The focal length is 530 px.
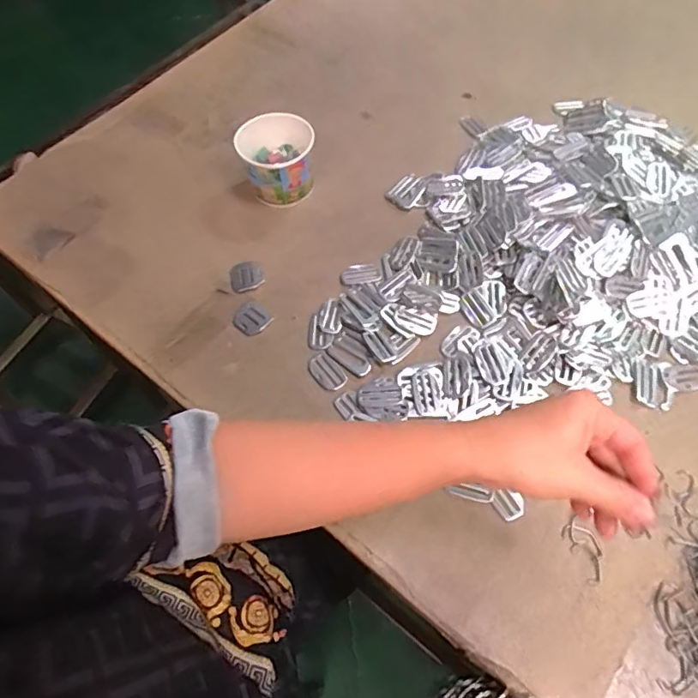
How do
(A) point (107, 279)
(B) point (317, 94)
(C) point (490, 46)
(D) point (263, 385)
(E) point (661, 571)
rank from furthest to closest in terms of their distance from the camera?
1. (C) point (490, 46)
2. (B) point (317, 94)
3. (A) point (107, 279)
4. (D) point (263, 385)
5. (E) point (661, 571)

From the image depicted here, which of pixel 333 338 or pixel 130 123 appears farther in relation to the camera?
pixel 130 123

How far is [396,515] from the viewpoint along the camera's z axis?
0.487 metres

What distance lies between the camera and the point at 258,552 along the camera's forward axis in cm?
58.0

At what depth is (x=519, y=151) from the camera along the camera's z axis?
0.699 metres

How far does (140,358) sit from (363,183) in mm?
358

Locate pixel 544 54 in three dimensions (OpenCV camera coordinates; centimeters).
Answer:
(29.9, -45.1, 81.4)

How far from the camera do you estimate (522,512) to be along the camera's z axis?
47.8cm

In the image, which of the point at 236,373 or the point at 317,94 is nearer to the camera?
the point at 236,373

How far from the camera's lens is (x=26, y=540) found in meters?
0.243

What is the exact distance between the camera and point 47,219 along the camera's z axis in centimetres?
69.4

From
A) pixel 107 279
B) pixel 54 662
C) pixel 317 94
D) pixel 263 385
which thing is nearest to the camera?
pixel 54 662

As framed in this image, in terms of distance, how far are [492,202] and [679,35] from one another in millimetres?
508

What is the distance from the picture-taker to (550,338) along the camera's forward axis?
0.547m

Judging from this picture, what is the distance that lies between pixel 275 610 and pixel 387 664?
2.410 feet

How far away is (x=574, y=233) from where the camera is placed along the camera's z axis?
0.585m

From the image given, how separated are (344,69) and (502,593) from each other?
69.5 centimetres

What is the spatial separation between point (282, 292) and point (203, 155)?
0.901ft

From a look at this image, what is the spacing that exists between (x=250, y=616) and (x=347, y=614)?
76.1cm

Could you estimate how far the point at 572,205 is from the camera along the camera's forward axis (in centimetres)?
61.0

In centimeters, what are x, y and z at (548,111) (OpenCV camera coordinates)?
(28.9, -34.5, 77.2)

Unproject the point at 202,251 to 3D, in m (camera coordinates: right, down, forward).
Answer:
(-0.182, -0.121, 0.660)

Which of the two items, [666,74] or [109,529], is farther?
[666,74]
